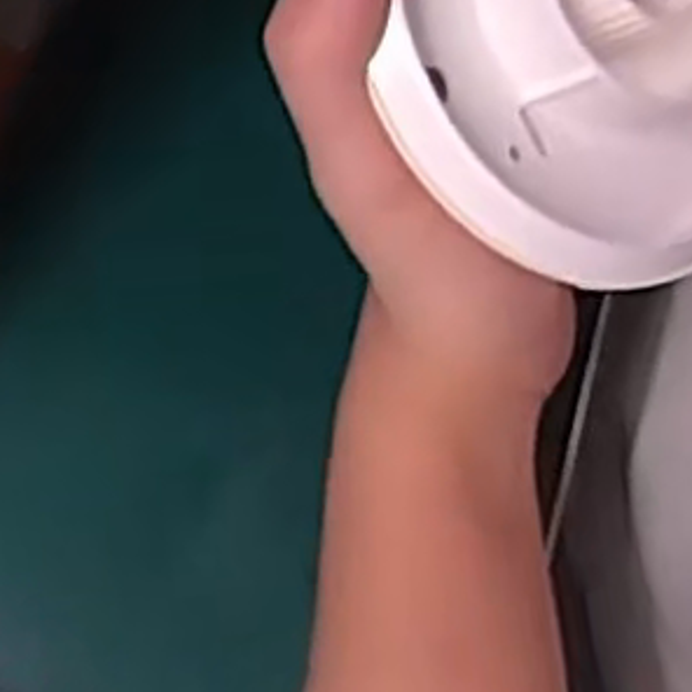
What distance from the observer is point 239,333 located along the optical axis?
399mm

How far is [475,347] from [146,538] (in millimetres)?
99

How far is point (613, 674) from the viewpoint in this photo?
51.7cm

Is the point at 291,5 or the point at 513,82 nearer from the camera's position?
the point at 291,5

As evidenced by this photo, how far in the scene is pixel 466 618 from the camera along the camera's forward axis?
34.0 cm

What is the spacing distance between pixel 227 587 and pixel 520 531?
0.263 ft

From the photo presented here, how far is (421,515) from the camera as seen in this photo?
348 mm

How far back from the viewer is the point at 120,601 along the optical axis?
15.27 inches

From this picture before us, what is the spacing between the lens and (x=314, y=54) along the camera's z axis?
11.92 inches

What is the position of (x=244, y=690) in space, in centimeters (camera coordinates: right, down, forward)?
(-2.4, 8.1, 38.3)

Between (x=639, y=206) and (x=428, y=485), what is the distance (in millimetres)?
78

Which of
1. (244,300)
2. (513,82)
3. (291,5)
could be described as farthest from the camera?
(244,300)

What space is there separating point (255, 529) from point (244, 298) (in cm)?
5.7

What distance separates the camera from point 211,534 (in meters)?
0.39

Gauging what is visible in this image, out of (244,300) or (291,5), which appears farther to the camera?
(244,300)

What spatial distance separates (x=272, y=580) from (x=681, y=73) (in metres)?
0.15

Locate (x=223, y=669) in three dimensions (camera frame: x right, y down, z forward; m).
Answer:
(-0.029, 0.077, 0.385)

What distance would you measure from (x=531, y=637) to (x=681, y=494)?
170mm

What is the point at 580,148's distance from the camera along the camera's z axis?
34.3 centimetres

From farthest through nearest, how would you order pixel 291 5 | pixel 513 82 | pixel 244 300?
pixel 244 300, pixel 513 82, pixel 291 5

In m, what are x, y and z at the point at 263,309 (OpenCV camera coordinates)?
(-0.021, -0.009, 0.399)

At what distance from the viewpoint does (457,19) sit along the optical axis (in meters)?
0.33
